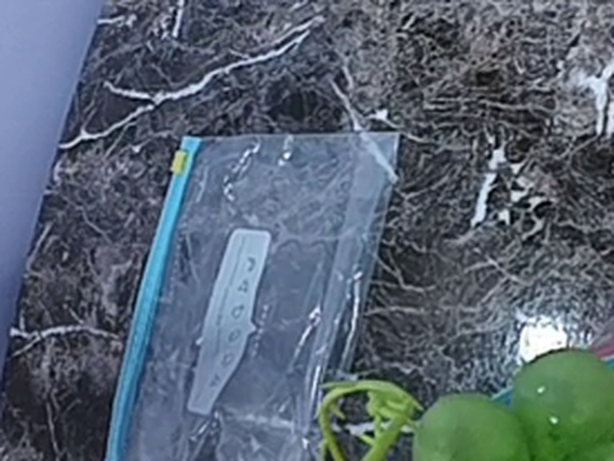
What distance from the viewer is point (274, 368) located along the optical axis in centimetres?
39.8

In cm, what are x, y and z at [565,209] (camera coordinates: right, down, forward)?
(11.1, -0.9, 31.8)

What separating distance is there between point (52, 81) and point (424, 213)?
1.506 ft

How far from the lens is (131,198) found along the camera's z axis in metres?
0.540

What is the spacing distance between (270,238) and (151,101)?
18.9 centimetres

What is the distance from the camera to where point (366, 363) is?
1.202 ft

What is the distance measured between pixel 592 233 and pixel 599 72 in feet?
0.250

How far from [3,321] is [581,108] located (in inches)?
21.18

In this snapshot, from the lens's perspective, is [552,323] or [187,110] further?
[187,110]

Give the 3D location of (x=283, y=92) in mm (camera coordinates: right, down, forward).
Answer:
(-15, -83, 462)

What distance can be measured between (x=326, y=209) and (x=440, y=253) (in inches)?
3.07

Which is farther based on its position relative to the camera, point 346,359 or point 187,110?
point 187,110

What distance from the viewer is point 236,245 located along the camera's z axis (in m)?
0.448

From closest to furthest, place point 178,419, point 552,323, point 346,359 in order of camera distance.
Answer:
point 552,323 < point 346,359 < point 178,419

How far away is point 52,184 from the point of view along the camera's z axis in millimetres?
631

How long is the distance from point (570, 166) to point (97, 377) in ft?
1.137

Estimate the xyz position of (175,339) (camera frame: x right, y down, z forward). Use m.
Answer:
(-0.080, 0.065, 0.460)

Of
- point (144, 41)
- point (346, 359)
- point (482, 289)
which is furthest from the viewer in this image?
point (144, 41)

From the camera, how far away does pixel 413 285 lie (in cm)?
36.2

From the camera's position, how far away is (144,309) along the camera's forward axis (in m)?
0.484

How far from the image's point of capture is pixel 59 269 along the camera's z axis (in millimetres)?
580

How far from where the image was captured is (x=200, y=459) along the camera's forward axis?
1.349 feet

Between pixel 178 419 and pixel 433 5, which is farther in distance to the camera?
pixel 178 419
